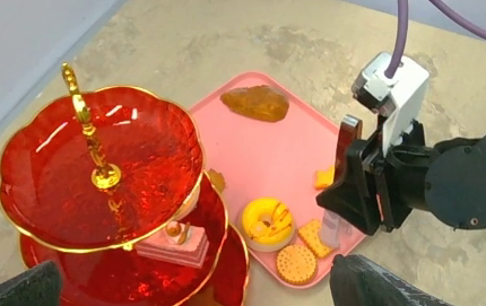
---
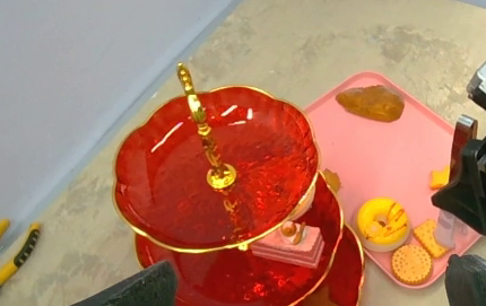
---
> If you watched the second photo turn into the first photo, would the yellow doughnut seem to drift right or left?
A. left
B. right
A
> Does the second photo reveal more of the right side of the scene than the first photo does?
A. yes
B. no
B
